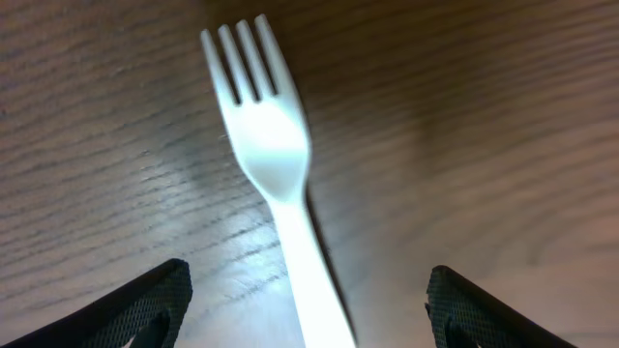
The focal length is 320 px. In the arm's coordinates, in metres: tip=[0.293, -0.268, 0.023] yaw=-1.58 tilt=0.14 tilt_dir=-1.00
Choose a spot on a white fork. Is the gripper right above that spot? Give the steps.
White fork: at (272, 145)
Where the gripper would land: (297, 234)
Offset right in the image ≈ -0.008 m
Offset up in the image ≈ 0.036 m
Image right, in the arm's axes = (cos(yaw), sin(yaw)) = (cos(-1.58), sin(-1.58)) = (-0.009, -1.000)
Image up, in the arm's axes = (-sin(yaw), cos(yaw)) = (1.000, -0.009)
Move = offset right * image right + offset up * image up = -0.008 * (-0.009, -1.000) + 0.036 * (1.000, -0.009) = (0.036, 0.008) m
Goal = tip + move = (0.293, -0.268) + (0.036, 0.008) = (0.329, -0.260) m
Distance to move = sqrt(0.036^2 + 0.008^2) = 0.037 m
Lined up (within 0.02 m)? 0.037 >= 0.02, so no
